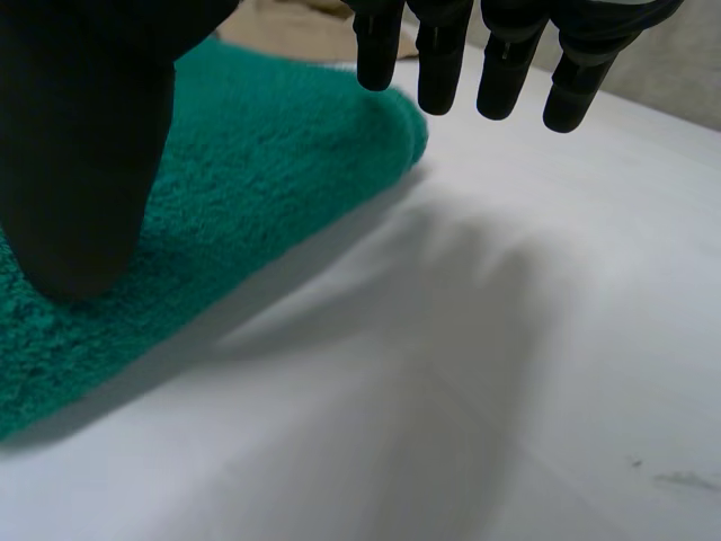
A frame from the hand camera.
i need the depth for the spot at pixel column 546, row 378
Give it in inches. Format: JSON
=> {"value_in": 5.9}
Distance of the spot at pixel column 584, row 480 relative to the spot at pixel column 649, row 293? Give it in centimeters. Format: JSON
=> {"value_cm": 11.4}
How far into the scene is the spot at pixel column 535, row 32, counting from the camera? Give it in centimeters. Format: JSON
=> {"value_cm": 10.6}
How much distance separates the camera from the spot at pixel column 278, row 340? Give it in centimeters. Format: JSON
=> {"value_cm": 14.4}
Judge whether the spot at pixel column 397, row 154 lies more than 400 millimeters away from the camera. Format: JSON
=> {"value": false}
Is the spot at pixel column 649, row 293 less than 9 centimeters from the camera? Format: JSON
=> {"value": false}
